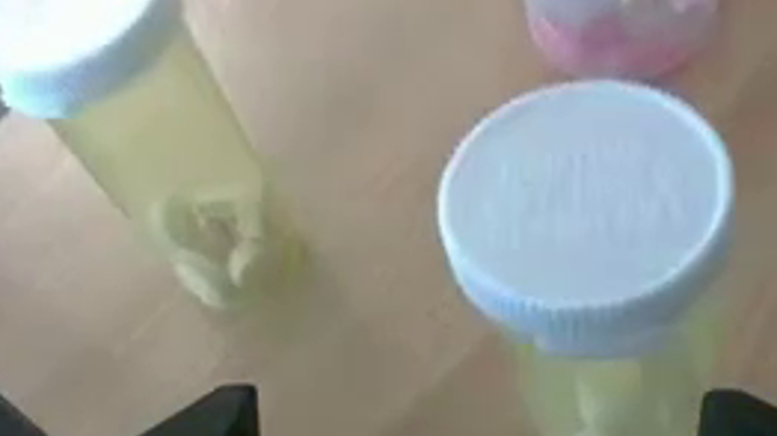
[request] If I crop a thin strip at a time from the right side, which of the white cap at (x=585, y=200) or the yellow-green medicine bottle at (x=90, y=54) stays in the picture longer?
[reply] the yellow-green medicine bottle
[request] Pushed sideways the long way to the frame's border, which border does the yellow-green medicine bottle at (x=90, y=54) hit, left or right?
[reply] right
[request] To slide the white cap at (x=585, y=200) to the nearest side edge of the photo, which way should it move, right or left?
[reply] right
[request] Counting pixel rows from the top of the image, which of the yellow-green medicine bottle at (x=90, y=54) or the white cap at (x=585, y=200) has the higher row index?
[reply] the white cap
